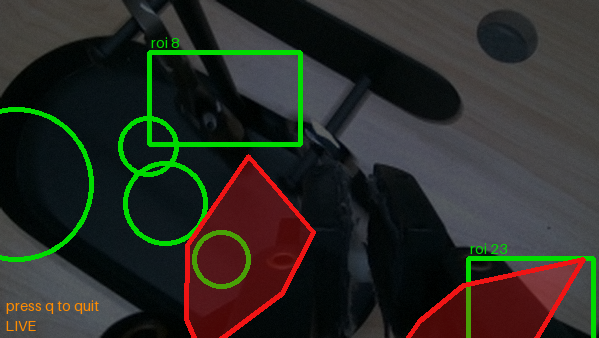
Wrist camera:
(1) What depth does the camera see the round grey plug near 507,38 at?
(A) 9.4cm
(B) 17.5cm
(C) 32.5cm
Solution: (C)
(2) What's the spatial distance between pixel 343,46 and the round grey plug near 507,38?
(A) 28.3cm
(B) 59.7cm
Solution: (A)
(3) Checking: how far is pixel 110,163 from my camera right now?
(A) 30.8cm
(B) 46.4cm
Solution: (A)
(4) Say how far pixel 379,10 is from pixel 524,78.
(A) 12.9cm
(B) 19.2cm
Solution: (A)
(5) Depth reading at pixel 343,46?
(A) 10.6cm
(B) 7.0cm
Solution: (A)
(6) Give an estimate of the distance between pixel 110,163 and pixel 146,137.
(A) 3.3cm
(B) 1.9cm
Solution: (A)
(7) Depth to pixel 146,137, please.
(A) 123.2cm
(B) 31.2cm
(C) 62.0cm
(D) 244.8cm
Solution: (B)
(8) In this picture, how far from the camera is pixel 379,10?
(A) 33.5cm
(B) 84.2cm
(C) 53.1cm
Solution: (A)
